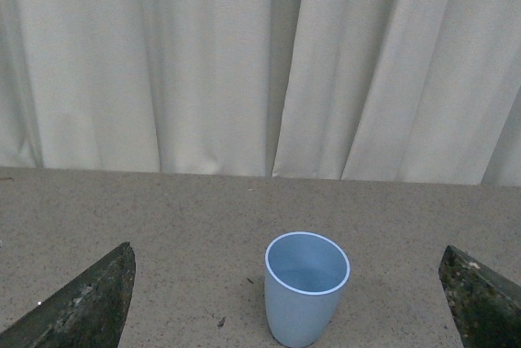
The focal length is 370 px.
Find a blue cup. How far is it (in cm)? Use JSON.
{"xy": [307, 265], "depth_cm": 39.5}
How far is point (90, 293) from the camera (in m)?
0.076
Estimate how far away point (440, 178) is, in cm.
67.8
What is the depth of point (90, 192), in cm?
59.2
